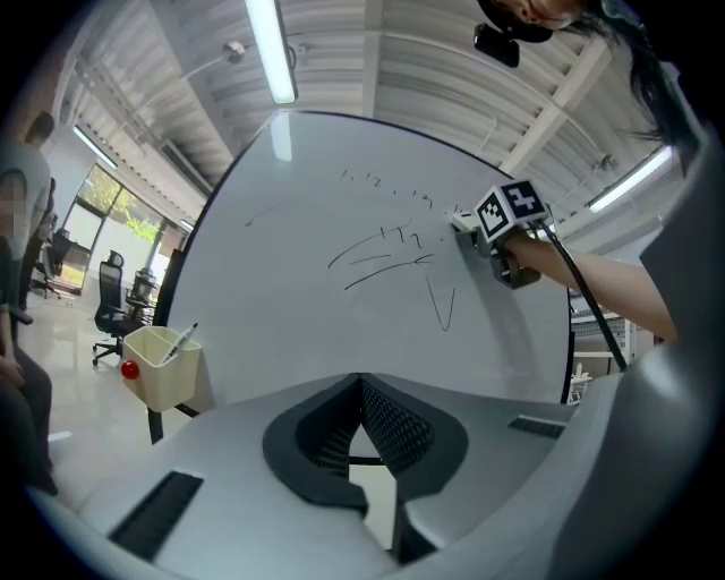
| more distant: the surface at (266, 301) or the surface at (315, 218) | the surface at (315, 218) |
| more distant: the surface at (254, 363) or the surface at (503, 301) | the surface at (503, 301) |
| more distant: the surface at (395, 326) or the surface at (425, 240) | the surface at (425, 240) |
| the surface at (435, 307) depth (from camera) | 0.318m |
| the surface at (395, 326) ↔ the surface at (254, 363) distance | 0.256m |
